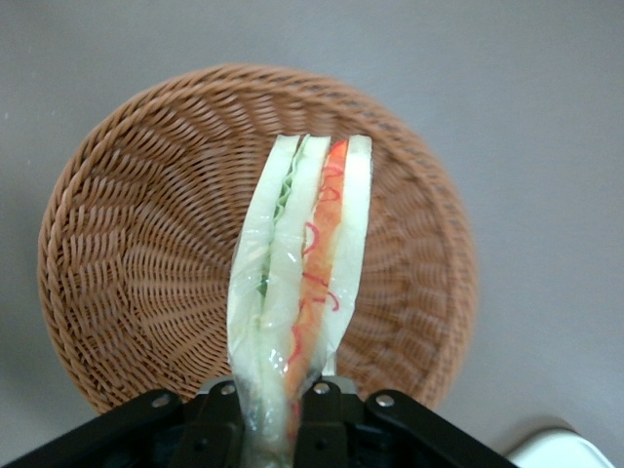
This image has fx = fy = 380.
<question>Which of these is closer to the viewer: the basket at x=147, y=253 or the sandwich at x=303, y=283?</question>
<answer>The sandwich is closer to the camera.</answer>
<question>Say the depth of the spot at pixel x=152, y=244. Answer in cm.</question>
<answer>Maybe 28.8cm.</answer>
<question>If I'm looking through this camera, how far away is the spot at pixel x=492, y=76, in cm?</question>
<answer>Looks like 27.3cm.</answer>
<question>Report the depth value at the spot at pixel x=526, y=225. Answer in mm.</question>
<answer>Somewhere near 293mm.</answer>
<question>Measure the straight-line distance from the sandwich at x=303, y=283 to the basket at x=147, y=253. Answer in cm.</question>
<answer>About 19.8cm.</answer>
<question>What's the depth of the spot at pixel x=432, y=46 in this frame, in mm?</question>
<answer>Close to 270mm.</answer>
